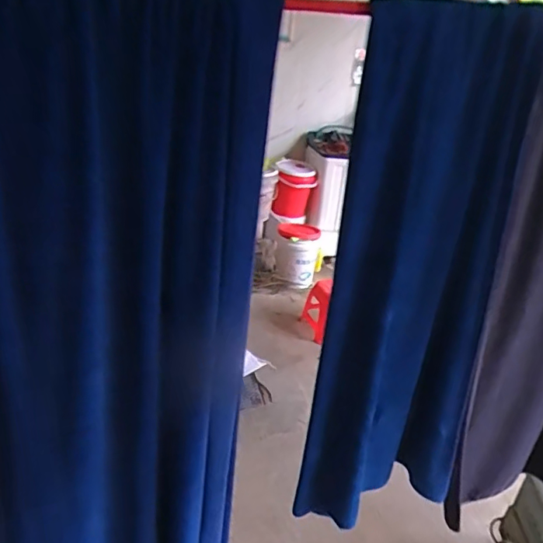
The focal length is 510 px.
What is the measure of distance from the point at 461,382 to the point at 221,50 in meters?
0.66

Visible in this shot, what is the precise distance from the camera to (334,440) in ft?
2.73

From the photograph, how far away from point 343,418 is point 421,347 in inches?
6.65

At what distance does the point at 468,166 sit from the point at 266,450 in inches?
71.91

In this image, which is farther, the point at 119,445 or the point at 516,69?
the point at 119,445

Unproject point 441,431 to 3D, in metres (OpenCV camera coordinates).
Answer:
(0.298, 0.280, 0.885)

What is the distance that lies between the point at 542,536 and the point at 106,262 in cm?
161.8

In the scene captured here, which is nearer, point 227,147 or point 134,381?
point 227,147

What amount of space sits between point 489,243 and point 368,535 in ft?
5.44

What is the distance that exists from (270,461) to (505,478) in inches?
50.71

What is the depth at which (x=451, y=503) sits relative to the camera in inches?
39.71

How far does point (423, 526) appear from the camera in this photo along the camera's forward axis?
1.97 meters

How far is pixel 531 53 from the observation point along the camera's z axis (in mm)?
585

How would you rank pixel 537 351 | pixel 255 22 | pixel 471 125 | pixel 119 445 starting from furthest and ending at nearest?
pixel 537 351, pixel 119 445, pixel 471 125, pixel 255 22

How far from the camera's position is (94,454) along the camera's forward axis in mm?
785

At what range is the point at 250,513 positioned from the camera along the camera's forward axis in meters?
1.99

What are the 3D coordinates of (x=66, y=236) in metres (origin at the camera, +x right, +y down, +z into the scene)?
(-0.252, -0.043, 0.641)

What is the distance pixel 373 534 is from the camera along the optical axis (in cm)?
198.6

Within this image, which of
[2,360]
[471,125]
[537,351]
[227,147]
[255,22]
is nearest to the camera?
[255,22]

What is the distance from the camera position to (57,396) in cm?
74.9

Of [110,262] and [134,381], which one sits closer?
[110,262]

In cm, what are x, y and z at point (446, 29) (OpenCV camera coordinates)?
(19.3, -26.7, 54.7)

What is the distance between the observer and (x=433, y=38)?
1.779 ft
